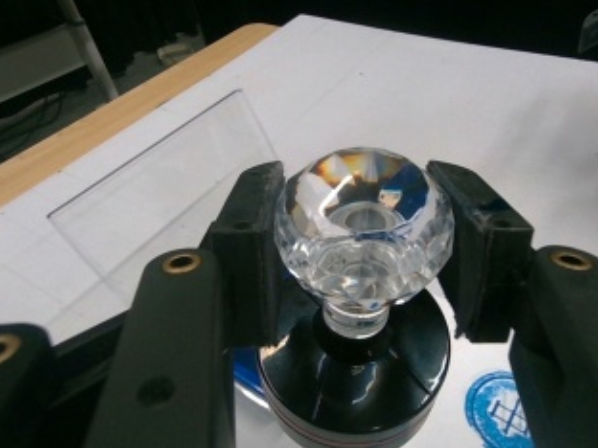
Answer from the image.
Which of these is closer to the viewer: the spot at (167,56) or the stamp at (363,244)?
The stamp at (363,244)

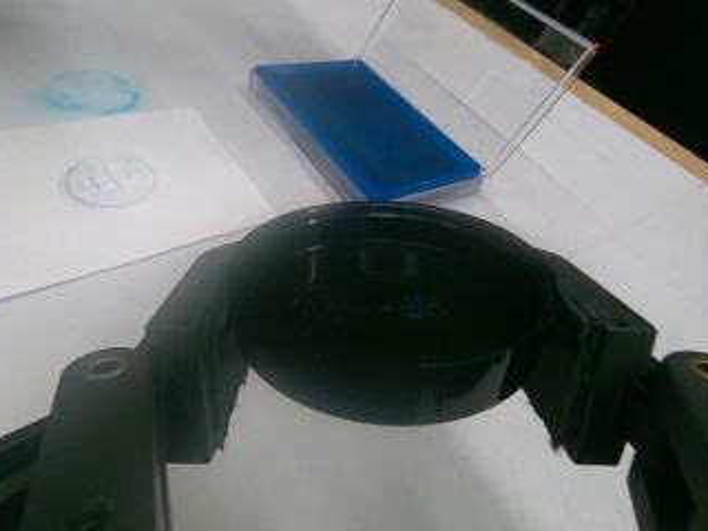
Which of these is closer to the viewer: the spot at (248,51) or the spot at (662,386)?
The spot at (662,386)

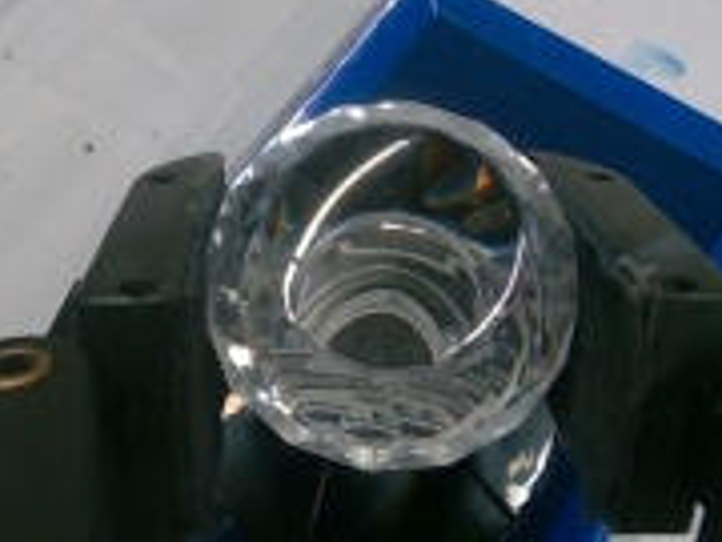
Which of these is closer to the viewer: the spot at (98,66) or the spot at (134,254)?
The spot at (134,254)

